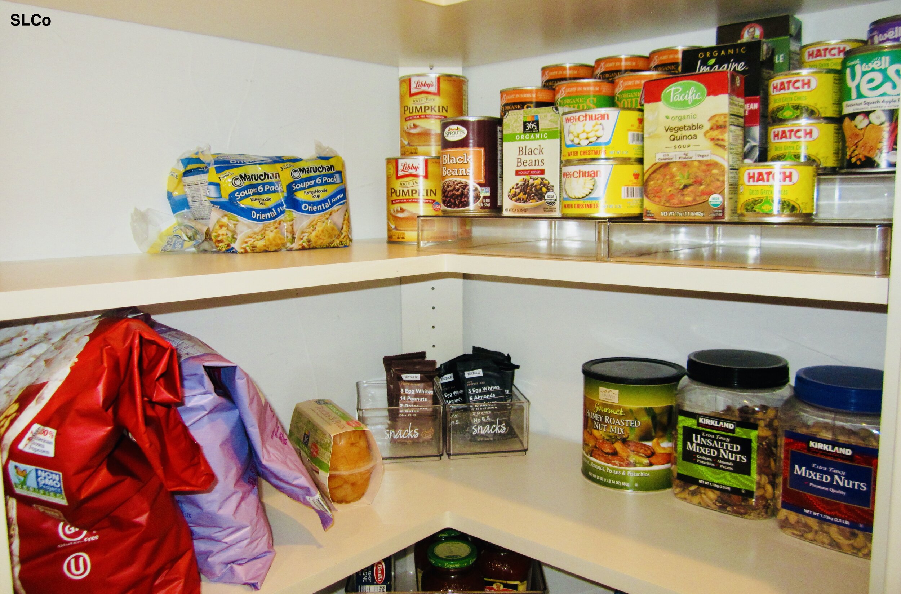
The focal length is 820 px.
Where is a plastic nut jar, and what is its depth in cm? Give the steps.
Position in the image: (831, 457)
Opposite edges: (828, 547), (835, 365)
Span in pixels = √((835 − 828)² + (547 − 365)²) = 182 px
Real span ≈ 17.5 cm
Distance from the camera = focal length × real span ÷ span in pixels = 820 × 17.5 ÷ 182 = 78.8 cm
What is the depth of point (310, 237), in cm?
98.3
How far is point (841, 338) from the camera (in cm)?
89.2
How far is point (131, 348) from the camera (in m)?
0.679
